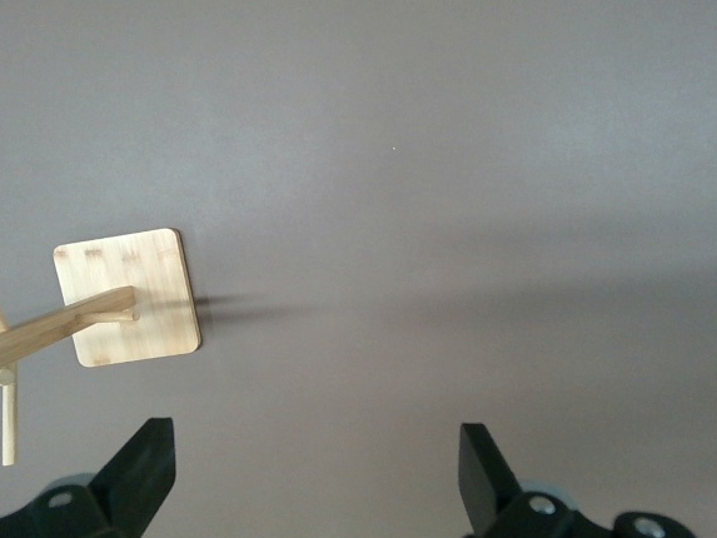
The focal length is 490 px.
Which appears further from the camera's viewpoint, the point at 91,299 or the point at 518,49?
the point at 518,49

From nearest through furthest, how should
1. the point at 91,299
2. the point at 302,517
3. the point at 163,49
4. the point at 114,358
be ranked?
the point at 91,299, the point at 163,49, the point at 114,358, the point at 302,517

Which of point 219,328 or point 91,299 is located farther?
point 219,328

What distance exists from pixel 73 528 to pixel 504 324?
1.881ft

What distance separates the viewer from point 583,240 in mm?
599

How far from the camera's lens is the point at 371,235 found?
59.7cm

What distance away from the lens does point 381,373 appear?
62.2cm

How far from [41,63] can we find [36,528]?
643mm

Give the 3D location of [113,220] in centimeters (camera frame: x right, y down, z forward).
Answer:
(-30.5, -6.0, 59.4)

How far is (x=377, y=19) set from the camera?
22.16 inches

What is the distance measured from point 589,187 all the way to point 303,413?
17.95 inches

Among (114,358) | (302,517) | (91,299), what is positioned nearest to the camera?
(91,299)

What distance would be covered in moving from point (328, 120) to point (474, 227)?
21.9cm

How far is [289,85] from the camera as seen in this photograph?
1.878 ft

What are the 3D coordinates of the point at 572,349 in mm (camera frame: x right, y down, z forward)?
(271, 102, 618)

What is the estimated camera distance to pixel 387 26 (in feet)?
1.851

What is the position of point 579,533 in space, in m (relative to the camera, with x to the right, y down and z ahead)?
(0.046, 0.056, 0.102)

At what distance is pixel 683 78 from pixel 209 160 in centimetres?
57.2

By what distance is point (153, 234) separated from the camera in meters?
0.585

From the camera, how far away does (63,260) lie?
0.589 m

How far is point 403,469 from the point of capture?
640 millimetres

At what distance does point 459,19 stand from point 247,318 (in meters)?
0.441
